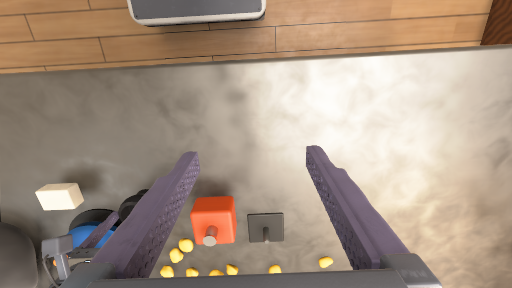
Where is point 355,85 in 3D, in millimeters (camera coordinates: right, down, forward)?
(195, -115, 432)

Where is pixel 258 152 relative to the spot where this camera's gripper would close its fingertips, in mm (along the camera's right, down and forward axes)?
(8, 8, 317)

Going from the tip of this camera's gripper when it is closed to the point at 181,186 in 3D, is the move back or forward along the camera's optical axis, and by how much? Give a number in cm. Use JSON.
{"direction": "back", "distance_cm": 4.1}

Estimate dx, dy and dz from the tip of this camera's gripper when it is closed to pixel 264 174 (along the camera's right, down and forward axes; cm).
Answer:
(2.2, 5.9, 33.7)

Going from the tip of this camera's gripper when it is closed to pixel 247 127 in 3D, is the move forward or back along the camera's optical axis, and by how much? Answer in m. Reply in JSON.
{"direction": "forward", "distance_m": 0.296}

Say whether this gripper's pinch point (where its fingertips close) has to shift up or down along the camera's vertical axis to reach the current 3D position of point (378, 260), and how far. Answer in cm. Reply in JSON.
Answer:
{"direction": "down", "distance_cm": 2.7}

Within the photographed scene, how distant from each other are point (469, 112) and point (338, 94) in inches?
10.88

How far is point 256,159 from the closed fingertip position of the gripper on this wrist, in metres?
0.324

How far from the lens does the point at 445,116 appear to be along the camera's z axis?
455mm

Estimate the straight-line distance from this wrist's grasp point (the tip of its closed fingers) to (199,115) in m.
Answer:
0.316

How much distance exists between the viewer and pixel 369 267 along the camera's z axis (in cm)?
7.3

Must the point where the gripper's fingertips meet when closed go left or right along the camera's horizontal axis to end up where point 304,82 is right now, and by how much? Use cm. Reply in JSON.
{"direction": "right", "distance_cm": 9.7}

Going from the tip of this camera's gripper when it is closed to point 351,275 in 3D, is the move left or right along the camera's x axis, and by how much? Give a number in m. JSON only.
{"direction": "right", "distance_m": 0.027}

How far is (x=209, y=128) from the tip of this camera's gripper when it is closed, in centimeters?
31.4

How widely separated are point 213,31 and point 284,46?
1.209 ft

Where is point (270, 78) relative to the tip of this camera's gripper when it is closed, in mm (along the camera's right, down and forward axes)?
(31, -138, 259)

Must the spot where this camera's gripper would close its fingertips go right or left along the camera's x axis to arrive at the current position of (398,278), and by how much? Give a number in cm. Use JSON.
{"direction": "right", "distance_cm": 3.8}

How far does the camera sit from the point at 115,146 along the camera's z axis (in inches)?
18.87

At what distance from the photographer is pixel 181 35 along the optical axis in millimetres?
1119

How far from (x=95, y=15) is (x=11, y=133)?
35.86 inches
